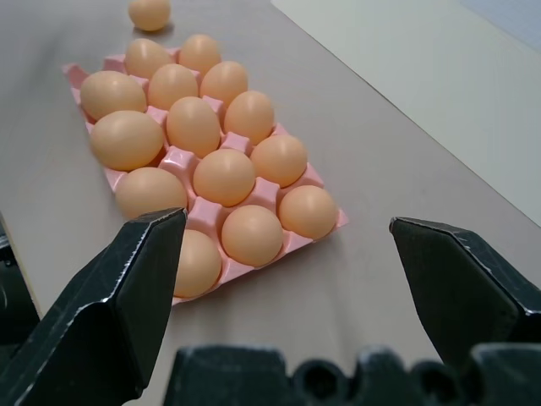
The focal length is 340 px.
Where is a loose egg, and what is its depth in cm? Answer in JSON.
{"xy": [149, 13], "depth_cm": 35.8}
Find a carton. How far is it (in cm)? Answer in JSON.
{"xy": [76, 71], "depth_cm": 27.5}
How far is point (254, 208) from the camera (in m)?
0.214
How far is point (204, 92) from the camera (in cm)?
28.4
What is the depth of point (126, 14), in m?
0.403
